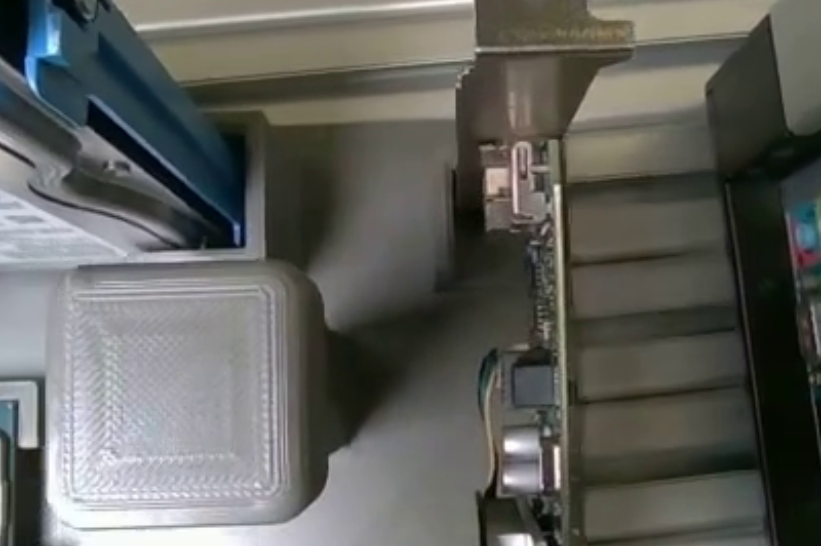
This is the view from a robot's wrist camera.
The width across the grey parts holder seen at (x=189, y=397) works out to 3.0 centimeters.
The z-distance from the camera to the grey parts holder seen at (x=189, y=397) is 8.6 centimeters.
